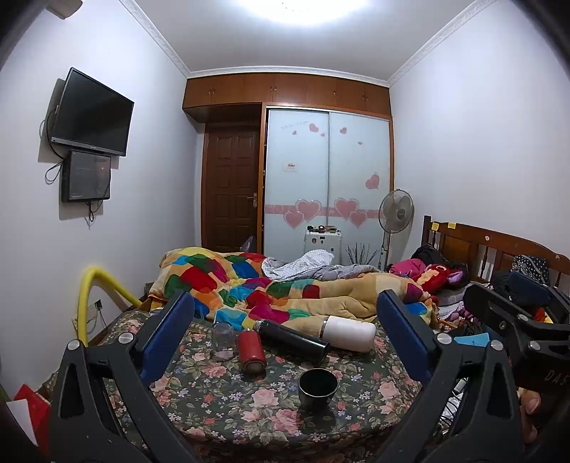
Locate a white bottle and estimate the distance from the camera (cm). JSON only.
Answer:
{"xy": [351, 332], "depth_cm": 46.9}

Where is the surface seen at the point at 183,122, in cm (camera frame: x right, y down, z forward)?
(-121.0, -126.6, 217.0)

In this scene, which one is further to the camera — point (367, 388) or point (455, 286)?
point (455, 286)

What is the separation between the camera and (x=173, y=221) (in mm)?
2208

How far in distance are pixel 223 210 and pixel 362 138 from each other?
6.475 ft

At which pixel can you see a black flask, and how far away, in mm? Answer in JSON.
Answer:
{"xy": [292, 341], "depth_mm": 468}

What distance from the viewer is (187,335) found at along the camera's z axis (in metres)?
0.523

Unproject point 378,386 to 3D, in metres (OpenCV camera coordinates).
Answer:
(0.200, 0.339, 0.351)

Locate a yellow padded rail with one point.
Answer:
(93,274)

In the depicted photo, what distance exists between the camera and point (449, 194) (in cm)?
128.4

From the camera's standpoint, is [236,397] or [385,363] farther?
[385,363]

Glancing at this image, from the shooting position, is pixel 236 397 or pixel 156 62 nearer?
pixel 236 397

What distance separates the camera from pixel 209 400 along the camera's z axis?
317mm

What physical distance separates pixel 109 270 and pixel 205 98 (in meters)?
2.040

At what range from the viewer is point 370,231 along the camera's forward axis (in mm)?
2325

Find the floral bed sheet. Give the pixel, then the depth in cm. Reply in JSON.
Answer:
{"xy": [227, 402], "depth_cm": 32.1}

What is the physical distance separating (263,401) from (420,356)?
1.327ft

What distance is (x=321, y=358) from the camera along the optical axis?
44.4 centimetres

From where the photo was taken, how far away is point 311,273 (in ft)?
3.508

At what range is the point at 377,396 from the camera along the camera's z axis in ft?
1.070

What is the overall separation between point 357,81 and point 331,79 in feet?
1.057

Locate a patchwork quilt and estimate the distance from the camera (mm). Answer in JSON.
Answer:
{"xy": [285, 289], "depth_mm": 1000}

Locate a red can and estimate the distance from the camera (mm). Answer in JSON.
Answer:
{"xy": [252, 351], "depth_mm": 421}
